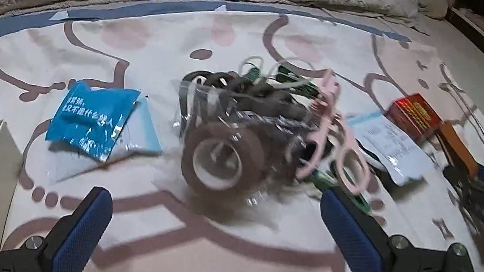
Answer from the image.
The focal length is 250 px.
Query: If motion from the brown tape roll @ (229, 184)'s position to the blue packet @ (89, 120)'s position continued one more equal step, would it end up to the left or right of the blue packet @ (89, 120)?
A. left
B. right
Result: A.
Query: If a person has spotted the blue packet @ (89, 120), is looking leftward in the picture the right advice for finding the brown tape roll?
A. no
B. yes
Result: A.
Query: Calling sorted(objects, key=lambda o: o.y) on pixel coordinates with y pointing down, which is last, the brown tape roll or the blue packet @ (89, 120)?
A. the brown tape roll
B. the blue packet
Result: A.
